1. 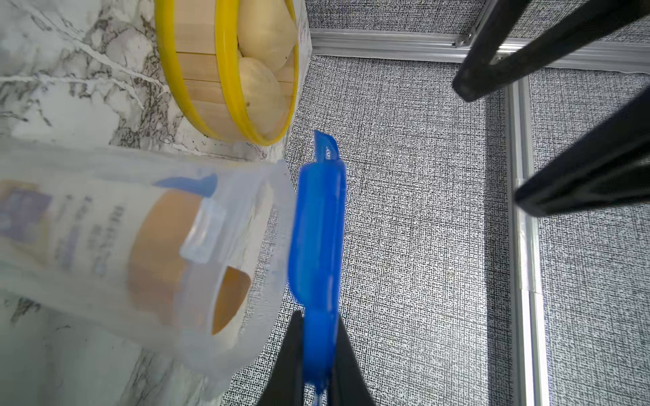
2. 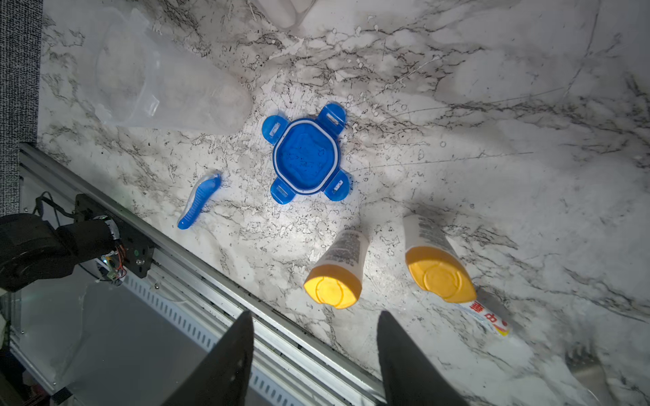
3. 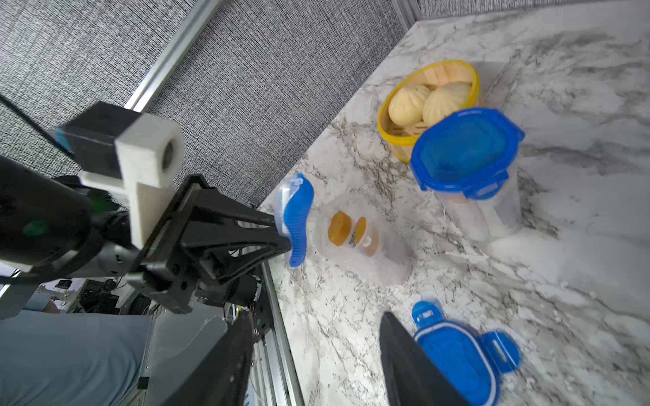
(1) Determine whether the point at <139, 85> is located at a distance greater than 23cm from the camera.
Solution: Yes
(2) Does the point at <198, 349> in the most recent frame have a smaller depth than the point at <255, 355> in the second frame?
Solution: No
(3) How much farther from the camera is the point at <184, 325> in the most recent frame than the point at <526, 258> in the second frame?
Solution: 45.5cm
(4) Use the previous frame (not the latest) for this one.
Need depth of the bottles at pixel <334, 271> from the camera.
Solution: Approximately 17.3cm
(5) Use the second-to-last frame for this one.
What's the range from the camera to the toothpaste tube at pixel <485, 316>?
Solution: Approximately 22.5cm
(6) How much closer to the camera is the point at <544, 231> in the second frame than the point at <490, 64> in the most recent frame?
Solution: 20.2cm
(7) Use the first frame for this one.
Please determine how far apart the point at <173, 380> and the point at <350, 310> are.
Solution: Approximately 30.0cm
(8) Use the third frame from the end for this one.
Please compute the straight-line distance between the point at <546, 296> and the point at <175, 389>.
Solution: Approximately 60.2cm
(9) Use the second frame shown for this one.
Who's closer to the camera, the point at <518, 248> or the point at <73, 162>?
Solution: The point at <518, 248>
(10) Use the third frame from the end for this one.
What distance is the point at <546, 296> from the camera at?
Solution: Approximately 41.3cm
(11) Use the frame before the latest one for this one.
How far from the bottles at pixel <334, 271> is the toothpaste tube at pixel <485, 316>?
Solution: Approximately 17.3cm
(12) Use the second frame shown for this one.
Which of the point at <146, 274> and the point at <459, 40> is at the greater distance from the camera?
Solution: The point at <146, 274>
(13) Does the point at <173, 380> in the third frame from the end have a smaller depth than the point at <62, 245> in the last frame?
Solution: No
